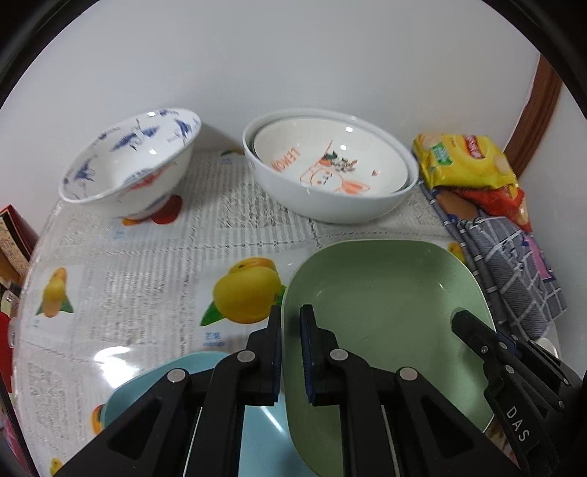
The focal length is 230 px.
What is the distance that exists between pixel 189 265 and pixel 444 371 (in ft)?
0.749

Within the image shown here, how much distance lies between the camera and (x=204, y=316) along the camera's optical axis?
165mm

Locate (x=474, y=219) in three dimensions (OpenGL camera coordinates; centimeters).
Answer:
(24.4, 4.7, -22.4)

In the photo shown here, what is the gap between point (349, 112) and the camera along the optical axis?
0.289 meters

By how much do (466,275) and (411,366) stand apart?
3.02 inches

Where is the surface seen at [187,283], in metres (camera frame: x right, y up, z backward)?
(-0.090, -0.025, -0.184)

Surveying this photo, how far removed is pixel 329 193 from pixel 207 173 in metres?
0.186

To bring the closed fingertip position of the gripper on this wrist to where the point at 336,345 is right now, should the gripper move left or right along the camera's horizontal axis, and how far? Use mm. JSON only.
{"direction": "right", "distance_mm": 19}

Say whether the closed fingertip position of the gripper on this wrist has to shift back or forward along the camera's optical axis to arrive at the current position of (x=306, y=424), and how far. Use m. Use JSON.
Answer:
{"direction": "back", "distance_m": 0.039}

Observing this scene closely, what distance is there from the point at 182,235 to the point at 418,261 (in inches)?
8.53

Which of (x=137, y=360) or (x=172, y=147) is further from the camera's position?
(x=172, y=147)

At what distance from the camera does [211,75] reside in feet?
0.702

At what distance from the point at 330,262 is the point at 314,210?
73 mm

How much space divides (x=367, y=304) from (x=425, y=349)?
0.056 m

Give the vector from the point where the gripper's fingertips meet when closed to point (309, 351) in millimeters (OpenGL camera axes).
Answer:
(7, -2, 49)

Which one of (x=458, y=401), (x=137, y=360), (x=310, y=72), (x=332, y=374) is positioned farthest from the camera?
(x=310, y=72)

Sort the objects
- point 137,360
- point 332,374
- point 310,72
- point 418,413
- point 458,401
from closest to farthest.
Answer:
1. point 418,413
2. point 332,374
3. point 458,401
4. point 137,360
5. point 310,72

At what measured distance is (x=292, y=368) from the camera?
105 millimetres

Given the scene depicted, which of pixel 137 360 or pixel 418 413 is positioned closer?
pixel 418 413

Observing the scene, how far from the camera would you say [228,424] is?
0.149 ft

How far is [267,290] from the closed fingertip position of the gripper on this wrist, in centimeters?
5.5

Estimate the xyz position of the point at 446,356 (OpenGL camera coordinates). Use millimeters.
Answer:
(111, -72, -120)

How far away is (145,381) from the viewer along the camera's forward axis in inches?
4.52

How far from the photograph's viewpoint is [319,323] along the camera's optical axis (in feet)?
0.433

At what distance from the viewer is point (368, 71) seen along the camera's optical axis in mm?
232

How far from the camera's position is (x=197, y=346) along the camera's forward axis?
0.508 feet

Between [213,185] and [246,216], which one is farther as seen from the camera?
[213,185]
